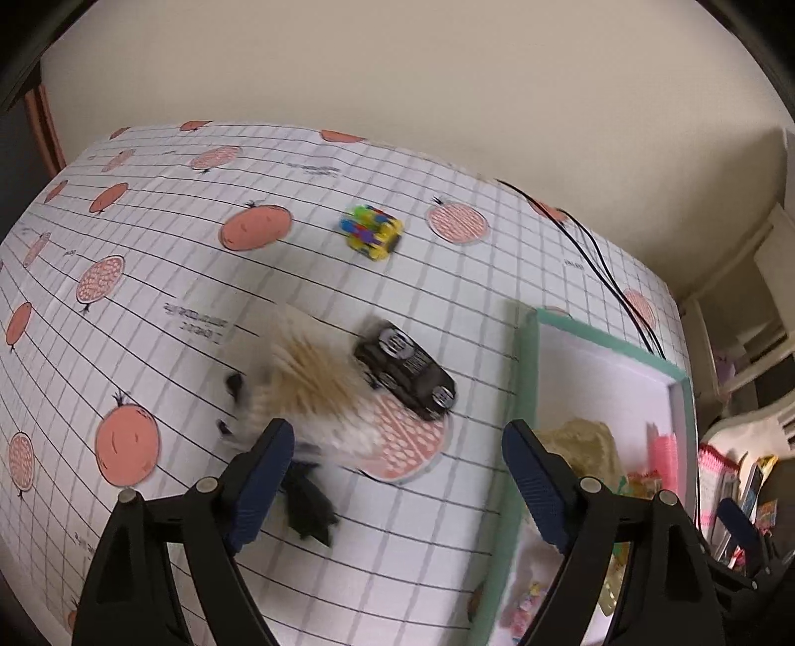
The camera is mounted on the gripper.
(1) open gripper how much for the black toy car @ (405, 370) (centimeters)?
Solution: 3.4
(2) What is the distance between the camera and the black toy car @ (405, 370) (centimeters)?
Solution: 17.8
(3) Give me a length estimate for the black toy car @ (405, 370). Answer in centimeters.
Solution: 7.3
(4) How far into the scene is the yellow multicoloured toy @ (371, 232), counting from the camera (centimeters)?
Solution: 22.1
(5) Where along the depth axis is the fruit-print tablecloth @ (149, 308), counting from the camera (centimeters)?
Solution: 19.2
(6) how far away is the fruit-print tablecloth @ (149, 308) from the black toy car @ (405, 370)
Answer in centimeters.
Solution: 21.5
